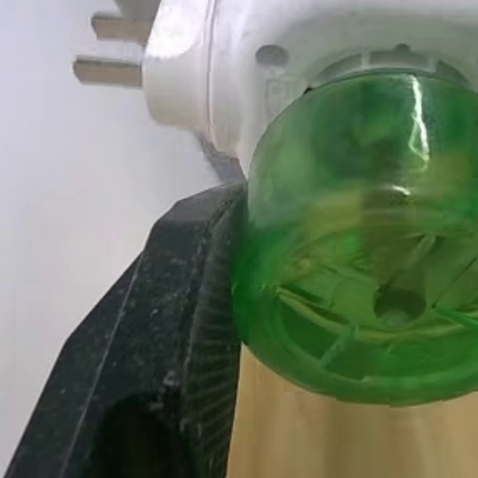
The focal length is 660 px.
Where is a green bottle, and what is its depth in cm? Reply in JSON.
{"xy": [397, 272], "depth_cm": 8.2}
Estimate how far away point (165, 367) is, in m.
0.060
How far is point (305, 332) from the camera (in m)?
0.086
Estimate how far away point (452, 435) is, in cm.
29.9
